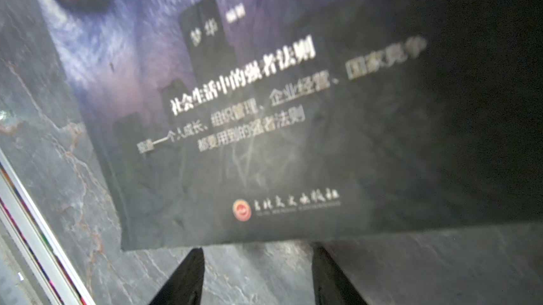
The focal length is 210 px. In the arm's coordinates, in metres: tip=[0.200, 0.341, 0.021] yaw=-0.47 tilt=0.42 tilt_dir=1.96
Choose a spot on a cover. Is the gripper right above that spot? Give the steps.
Cover: at (350, 54)
Going straight down, the gripper lands at: (262, 243)
Error right in the picture ≈ 0.032 m
Error up in the picture ≈ 0.078 m
Picture right, in the arm's axes = (cos(yaw), sin(yaw)) = (cos(-0.47), sin(-0.47)) = (0.892, -0.453)
Picture up, in the arm's axes = (-sin(yaw), cos(yaw)) = (0.453, 0.892)
Move = error right × picture right + error up × picture up = 0.032 × (0.892, -0.453) + 0.078 × (0.453, 0.892) = (0.064, 0.055) m
New position = tip + move = (0.200, 0.341) + (0.064, 0.055) = (0.264, 0.396) m
Distance to move = √(0.064² + 0.055²) = 0.084 m
Lined up (within 0.02 m)? 0.084 ≥ 0.02, so no
